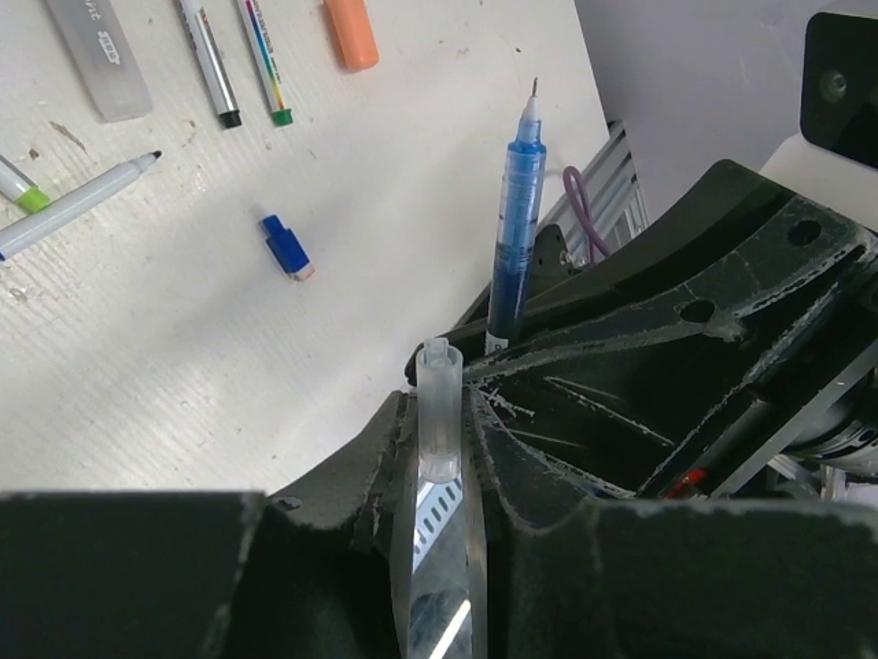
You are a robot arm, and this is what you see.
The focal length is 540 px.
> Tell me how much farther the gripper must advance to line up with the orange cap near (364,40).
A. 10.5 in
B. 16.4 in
A
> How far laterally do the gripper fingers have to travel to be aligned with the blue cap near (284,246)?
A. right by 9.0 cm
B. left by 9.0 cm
B
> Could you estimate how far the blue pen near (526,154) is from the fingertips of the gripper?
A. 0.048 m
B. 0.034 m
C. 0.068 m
C
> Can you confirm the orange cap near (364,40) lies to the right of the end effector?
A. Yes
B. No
B
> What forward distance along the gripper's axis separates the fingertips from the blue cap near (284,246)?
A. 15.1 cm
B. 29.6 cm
A
